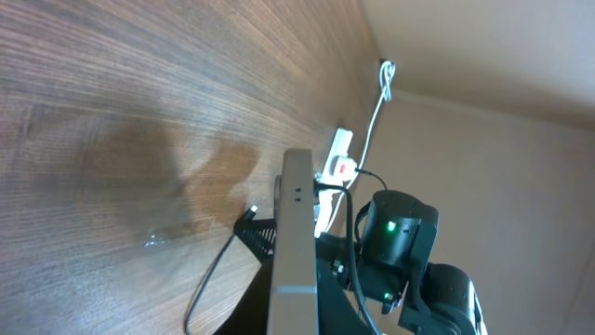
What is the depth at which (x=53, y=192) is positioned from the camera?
0.182 metres

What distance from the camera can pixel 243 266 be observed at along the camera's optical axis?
0.447 meters

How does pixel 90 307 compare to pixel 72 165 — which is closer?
pixel 72 165

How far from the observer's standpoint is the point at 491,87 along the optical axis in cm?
73.2

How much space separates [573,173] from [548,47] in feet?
1.651

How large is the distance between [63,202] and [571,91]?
86.7 cm

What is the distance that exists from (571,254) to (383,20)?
80.9cm

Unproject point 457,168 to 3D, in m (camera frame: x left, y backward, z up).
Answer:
(-0.487, -0.914, -0.001)

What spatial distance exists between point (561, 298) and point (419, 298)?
0.820 metres

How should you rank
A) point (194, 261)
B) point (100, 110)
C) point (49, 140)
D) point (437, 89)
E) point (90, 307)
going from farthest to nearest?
point (437, 89)
point (194, 261)
point (90, 307)
point (100, 110)
point (49, 140)

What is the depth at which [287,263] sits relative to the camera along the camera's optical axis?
0.073m

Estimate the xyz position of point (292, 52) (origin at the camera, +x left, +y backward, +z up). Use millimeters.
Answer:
(7, -377, 145)

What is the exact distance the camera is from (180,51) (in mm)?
231

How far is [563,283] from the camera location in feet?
2.667

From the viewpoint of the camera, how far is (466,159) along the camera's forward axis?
90.6 cm

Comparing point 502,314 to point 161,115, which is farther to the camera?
point 502,314

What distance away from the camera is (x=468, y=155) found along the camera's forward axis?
0.906 meters

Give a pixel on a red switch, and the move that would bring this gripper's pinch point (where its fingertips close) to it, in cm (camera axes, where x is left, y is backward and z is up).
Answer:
(343, 167), offset (-9.3, -51.9, 3.7)
